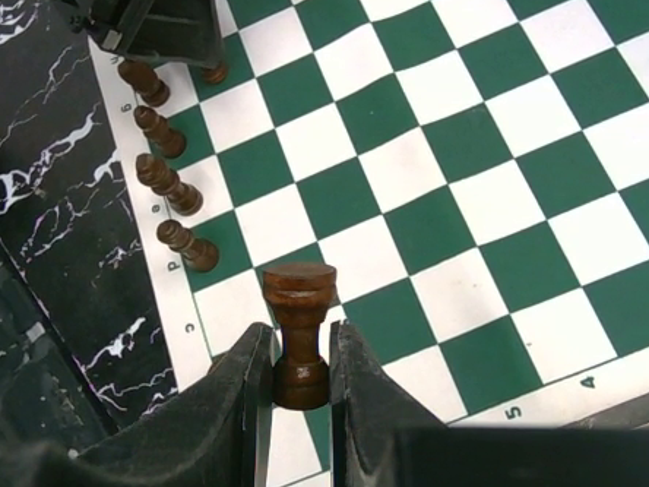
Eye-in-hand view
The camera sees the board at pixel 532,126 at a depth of 12.9 in.
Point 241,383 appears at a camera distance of 4.0 in.
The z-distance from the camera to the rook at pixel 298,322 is 5.4 in.
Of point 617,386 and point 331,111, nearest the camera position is point 617,386.
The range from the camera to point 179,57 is 13.5 in.
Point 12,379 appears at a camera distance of 14.0 in.
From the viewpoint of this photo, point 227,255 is 13.6 in away.
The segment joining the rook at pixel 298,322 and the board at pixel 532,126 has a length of 9.3 in.
